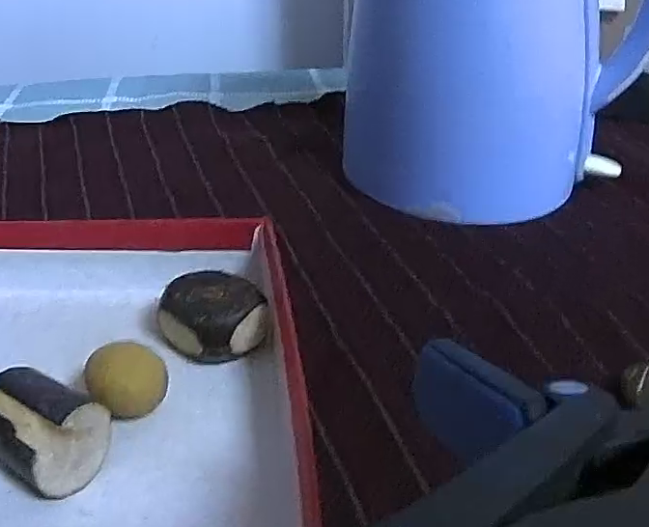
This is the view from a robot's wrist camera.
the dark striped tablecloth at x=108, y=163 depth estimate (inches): 18
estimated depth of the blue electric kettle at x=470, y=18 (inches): 14
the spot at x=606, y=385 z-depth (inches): 11
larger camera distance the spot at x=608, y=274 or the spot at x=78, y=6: spot at x=78, y=6
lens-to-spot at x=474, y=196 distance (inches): 16
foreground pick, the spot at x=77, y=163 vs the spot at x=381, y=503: spot at x=381, y=503
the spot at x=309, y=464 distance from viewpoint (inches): 8
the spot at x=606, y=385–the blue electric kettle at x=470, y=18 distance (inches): 8
